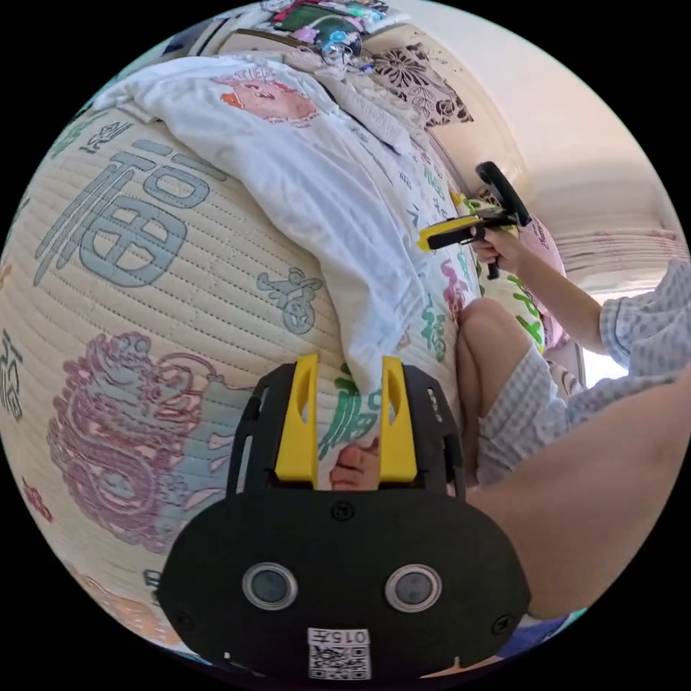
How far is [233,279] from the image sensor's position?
0.14m

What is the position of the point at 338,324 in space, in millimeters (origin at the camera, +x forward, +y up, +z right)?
(208, 28, -9)

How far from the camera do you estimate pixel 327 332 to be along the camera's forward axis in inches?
7.82

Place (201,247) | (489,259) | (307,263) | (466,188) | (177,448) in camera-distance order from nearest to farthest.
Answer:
(177,448) < (201,247) < (307,263) < (489,259) < (466,188)

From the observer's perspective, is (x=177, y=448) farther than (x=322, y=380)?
No

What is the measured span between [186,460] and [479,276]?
1.18 metres

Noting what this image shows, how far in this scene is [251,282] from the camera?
0.496ft

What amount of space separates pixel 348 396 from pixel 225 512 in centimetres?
17.4

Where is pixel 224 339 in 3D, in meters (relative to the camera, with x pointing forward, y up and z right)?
(0.139, 0.009, -0.094)

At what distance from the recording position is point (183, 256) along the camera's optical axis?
11.7 centimetres

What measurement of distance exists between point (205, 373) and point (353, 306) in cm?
14.6

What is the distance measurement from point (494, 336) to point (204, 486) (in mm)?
554

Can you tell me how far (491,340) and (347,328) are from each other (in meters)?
0.39

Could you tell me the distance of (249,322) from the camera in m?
0.15

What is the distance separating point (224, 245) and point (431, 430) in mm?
190

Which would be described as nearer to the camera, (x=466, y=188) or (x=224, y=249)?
(x=224, y=249)

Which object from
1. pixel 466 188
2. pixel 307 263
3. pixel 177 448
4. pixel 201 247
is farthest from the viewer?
pixel 466 188

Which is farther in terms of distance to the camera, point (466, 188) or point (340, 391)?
point (466, 188)

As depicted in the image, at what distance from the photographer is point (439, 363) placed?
36.4cm

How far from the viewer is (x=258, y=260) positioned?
154mm

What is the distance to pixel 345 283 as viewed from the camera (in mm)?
196

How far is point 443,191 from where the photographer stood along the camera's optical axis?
67.6 centimetres

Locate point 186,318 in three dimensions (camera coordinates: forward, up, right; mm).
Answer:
(120, 24, -118)
